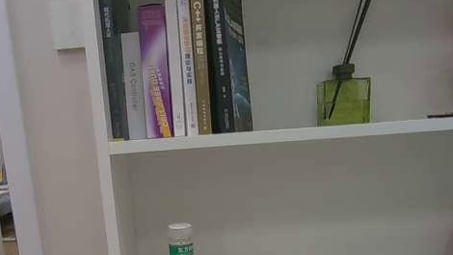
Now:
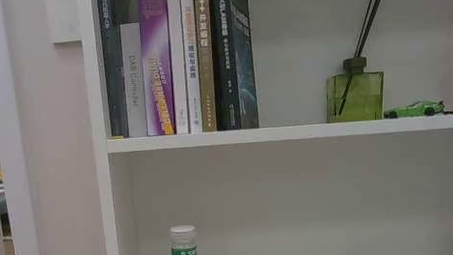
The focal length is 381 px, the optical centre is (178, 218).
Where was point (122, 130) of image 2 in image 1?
[123, 133]
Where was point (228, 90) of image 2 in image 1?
[223, 95]
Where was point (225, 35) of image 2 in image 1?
[219, 44]
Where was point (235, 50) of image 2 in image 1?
[229, 58]
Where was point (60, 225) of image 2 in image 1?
[62, 224]
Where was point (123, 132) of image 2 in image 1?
[124, 135]
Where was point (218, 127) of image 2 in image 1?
[213, 130]
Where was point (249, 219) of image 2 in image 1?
[243, 218]
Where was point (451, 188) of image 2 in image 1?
[437, 188]
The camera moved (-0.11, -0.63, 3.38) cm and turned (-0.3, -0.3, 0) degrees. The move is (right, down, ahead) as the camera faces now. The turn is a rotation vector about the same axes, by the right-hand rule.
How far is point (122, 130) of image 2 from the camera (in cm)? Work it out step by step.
In image 1: (123, 133)
Lens distortion: small
Without the rotation = (123, 133) rotated by (0.3, 0.3, 0) degrees = (125, 131)
Disparity in x = 125 - 122 = 3 px, too small to triangulate
Estimated depth ~ 58.3 cm
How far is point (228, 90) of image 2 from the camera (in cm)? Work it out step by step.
In image 1: (223, 95)
Lens distortion: small
Without the rotation = (223, 95) rotated by (0.3, 0.3, 0) degrees = (225, 93)
Disparity in x = 225 - 228 = -3 px, too small to triangulate
Estimated depth ~ 55.5 cm
